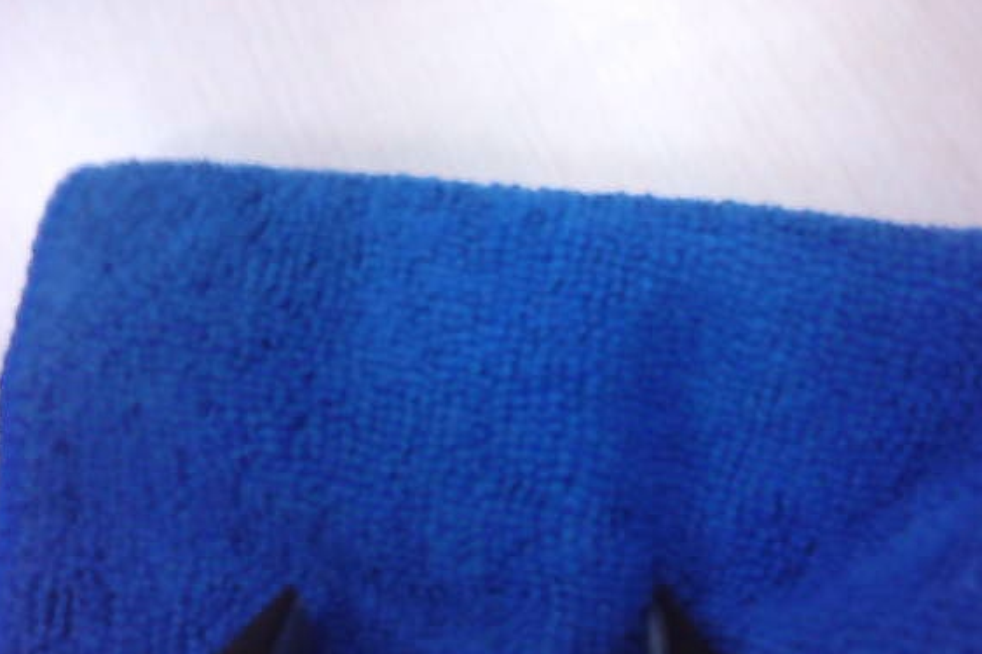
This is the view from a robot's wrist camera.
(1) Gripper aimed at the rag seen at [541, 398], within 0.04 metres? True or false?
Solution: true
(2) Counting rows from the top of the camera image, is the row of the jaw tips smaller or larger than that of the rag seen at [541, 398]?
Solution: larger
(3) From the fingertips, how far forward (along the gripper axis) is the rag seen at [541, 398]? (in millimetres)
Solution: 17 millimetres
